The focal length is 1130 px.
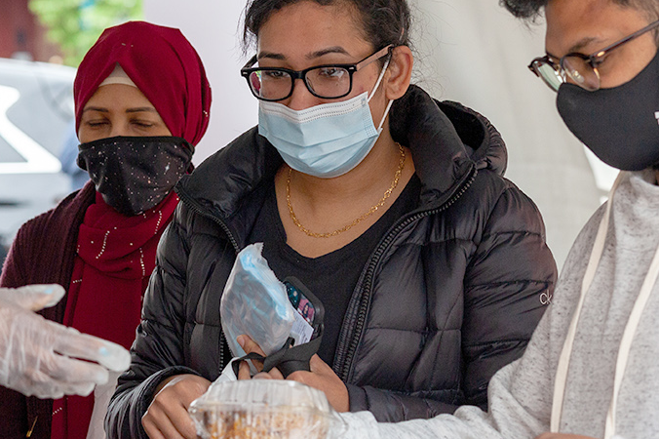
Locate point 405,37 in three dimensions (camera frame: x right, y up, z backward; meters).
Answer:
(0.15, 0.36, -2.20)

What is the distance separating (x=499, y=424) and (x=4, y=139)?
4626 mm

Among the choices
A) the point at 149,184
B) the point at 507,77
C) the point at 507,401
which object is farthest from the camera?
the point at 507,77

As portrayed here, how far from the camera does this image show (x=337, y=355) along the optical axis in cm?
196

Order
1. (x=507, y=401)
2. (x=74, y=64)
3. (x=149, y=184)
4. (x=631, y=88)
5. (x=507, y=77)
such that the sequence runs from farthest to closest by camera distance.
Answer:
(x=74, y=64) → (x=507, y=77) → (x=149, y=184) → (x=507, y=401) → (x=631, y=88)

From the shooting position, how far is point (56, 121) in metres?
5.98

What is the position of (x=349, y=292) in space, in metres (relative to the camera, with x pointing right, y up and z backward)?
(0.03, -0.13, -2.00)

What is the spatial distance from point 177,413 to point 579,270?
672 millimetres

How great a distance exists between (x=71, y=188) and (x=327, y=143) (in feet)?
12.5

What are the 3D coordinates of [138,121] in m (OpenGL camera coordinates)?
(-0.47, 0.24, -2.76)

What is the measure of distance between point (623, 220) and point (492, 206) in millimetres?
440

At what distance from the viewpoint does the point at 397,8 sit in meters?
2.17

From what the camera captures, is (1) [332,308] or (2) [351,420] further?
(1) [332,308]

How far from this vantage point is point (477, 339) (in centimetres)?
199

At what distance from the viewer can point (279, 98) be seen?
2047 mm

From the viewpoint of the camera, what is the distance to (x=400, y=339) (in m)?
1.96

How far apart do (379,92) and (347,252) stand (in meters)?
0.31

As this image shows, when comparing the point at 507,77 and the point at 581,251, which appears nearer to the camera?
the point at 581,251

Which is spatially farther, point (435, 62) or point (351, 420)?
point (435, 62)

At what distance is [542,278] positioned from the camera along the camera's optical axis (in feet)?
6.65

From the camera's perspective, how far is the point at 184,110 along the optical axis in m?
2.85

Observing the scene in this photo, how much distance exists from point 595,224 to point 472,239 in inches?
12.1

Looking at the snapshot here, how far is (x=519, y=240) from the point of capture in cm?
202
